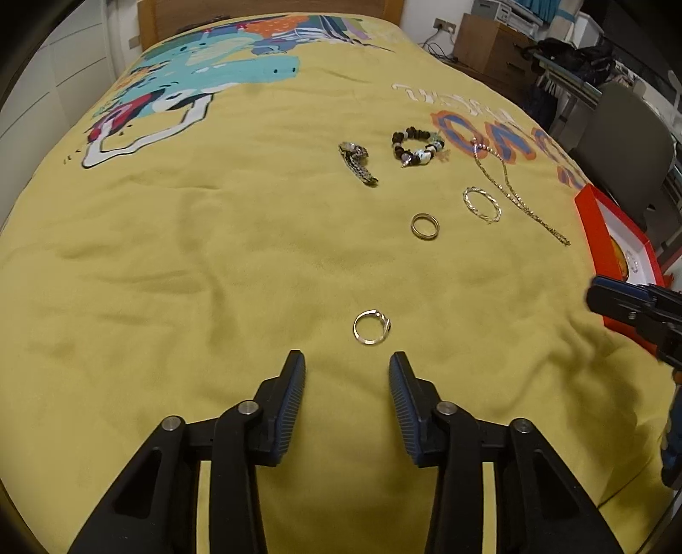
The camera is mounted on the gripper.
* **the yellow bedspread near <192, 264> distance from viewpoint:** 14.6 cm
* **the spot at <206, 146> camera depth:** 20.6 cm
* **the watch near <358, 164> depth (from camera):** 20.4 cm
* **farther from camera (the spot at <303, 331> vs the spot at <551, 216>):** The spot at <551, 216>
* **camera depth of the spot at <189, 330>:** 12.9 cm
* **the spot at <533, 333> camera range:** 14.6 cm
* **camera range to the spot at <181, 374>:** 11.9 cm
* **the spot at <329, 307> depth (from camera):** 14.5 cm
